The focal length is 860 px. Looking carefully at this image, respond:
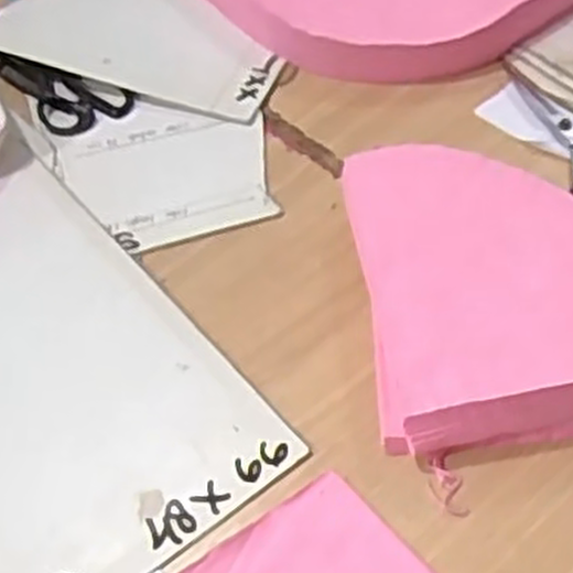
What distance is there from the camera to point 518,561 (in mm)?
569

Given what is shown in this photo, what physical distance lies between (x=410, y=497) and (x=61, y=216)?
40.6 cm

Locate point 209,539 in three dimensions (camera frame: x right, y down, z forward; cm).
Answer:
(-5.5, 18.1, 61.5)

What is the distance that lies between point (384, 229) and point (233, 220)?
0.524 feet

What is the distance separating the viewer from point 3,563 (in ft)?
2.021

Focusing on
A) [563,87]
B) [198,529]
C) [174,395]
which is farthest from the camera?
[563,87]

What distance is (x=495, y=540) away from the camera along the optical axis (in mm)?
580

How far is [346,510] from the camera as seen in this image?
0.611 meters

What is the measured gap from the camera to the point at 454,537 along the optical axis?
586mm

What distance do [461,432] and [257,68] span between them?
0.470 metres

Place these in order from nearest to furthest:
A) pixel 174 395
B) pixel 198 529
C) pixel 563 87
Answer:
pixel 198 529
pixel 174 395
pixel 563 87

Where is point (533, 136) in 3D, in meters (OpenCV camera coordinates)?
(0.236, -0.141, 0.832)

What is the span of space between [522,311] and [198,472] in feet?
0.899

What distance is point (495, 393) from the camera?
59.5cm

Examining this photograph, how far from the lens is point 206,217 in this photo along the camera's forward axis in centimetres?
81.4

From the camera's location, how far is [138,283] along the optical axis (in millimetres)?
767

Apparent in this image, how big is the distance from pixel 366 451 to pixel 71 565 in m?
0.224

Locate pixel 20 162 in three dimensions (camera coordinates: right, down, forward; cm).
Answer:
(-23.2, -10.3, 87.1)

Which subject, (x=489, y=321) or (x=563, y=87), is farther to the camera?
(x=563, y=87)

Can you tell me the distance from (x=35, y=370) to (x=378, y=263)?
280 millimetres

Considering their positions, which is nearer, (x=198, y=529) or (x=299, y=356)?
(x=198, y=529)

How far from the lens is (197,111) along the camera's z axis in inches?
35.18
